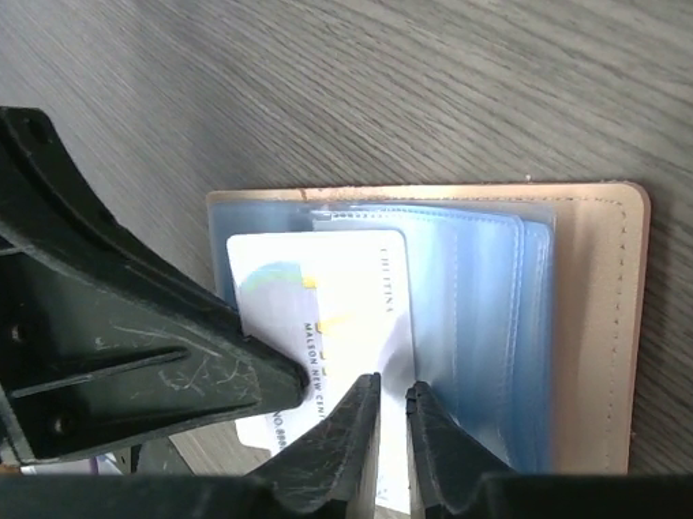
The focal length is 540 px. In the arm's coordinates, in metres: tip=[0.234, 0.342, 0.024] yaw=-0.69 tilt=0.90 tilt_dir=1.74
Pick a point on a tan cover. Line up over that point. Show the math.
Tan cover: at (605, 217)
Spot straight below the gripper: (398, 386)
Error right in the picture ≈ 0.051 m
Error up in the picture ≈ 0.053 m
Picture right, in the arm's axes = (cos(yaw), sin(yaw)) = (cos(-0.69), sin(-0.69)) = (0.771, -0.637)
Picture up, in the arm's axes = (-sin(yaw), cos(yaw)) = (0.637, 0.771)
Move = error right * picture right + error up * picture up = 0.051 * (0.771, -0.637) + 0.053 * (0.637, 0.771) = (0.073, 0.008) m
New position = tip + move = (0.234, 0.342) + (0.073, 0.008) = (0.307, 0.350) m
Length of the move = sqrt(0.073^2 + 0.008^2) = 0.073 m
Lined up to begin with (within 0.02 m)? 0.073 >= 0.02, so no
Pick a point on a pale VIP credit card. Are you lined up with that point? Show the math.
Pale VIP credit card: at (322, 297)
Spot straight below the gripper: (398, 386)
Error right in the picture ≈ -0.022 m
Error up in the picture ≈ 0.023 m
Picture right, in the arm's axes = (cos(yaw), sin(yaw)) = (cos(-0.69), sin(-0.69)) = (0.771, -0.637)
Picture up, in the arm's axes = (-sin(yaw), cos(yaw)) = (0.637, 0.771)
Move = error right * picture right + error up * picture up = -0.022 * (0.771, -0.637) + 0.023 * (0.637, 0.771) = (-0.002, 0.032) m
New position = tip + move = (0.234, 0.342) + (-0.002, 0.032) = (0.232, 0.374) m
Length of the move = sqrt((-0.002)^2 + 0.032^2) = 0.032 m
Lined up (within 0.02 m)? 0.032 >= 0.02, so no
